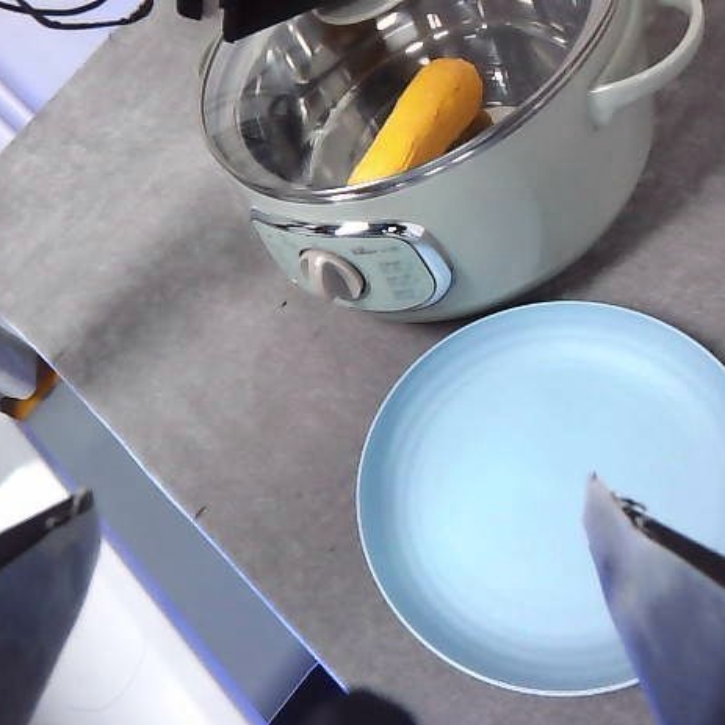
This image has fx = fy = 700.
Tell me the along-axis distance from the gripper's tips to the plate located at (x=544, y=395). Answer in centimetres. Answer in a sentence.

The forward offset of the plate located at (x=544, y=395) from the gripper's fingertips along the approach axis is 24.2cm.

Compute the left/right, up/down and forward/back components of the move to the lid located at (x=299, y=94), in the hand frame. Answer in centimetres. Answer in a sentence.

Seen from the gripper's frame, the fingertips reach the lid located at (x=299, y=94) by moving 3.2cm to the left, 7.5cm up and 38.8cm forward.

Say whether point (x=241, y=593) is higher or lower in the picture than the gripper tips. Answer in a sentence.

Point (x=241, y=593) is lower in the picture.

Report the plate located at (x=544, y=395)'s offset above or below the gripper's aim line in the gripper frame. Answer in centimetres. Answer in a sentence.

For the arm to point straight at the plate located at (x=544, y=395), its up/down shift in the gripper's frame is 7.9cm down.

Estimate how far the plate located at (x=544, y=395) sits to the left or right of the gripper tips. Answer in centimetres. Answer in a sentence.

For the fingers to line up with the plate located at (x=544, y=395), the hand should shift 10.8cm to the right.

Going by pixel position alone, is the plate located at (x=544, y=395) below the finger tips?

No.

